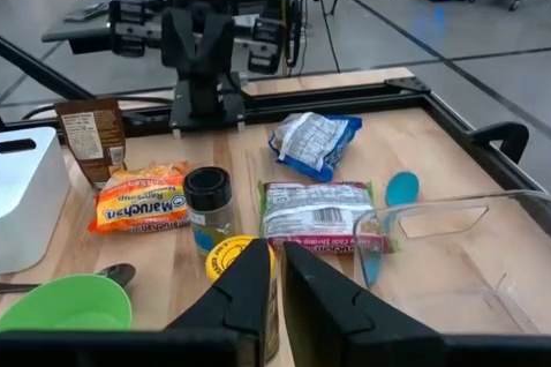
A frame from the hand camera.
From the camera's view, a person staring at the dark lid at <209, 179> hears 'look at the blue-white packet at <311, 137>'. Which way do they turn, right or left?
right
Suppose a caption reads 'the yellow-lidded jar appears on the right side of the blue-white packet at <311, 137>'. Is the caption correct?
no
Reading the picture as a north-up map, is the yellow-lidded jar further south than the dark lid?
yes
Suppose one were moved onto the camera's line of sight to the other, both keeping their distances. Which of the yellow-lidded jar or the blue-white packet at <311, 137> would do the blocking?
the yellow-lidded jar
